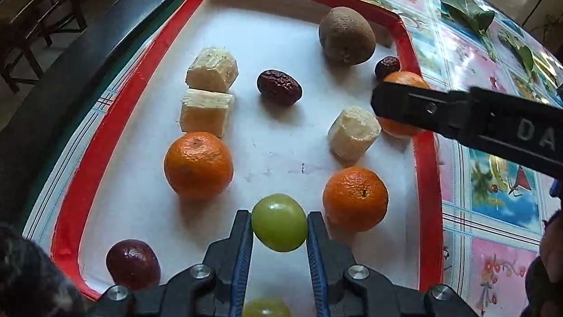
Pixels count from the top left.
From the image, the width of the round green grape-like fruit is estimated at 2.7 cm.
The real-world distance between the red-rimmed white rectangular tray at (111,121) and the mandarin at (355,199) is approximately 14.5 cm.
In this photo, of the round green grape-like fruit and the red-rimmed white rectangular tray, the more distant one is the red-rimmed white rectangular tray.
